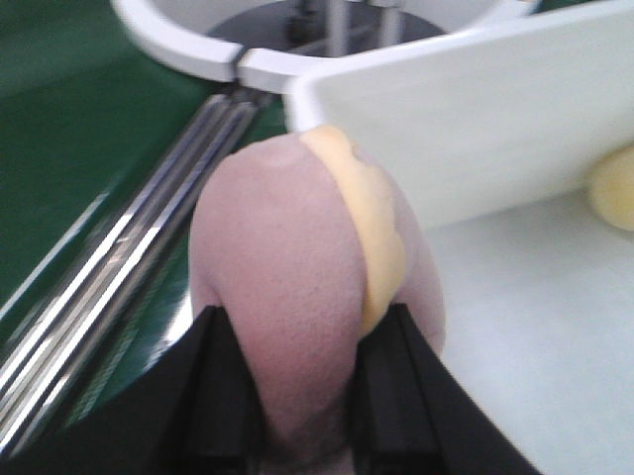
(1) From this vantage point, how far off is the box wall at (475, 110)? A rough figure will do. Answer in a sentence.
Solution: The box wall at (475, 110) lies at roughly 310 mm from the camera.
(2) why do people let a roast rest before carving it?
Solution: resting lets the juices settle back into the meat so fewer run out when you cut it.
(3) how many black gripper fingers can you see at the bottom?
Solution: two
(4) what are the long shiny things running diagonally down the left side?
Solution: metal rails or rods
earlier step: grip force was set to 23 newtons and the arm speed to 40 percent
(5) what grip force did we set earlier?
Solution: the grip force was set to 23 newtons.
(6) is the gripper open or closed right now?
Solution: closed around something
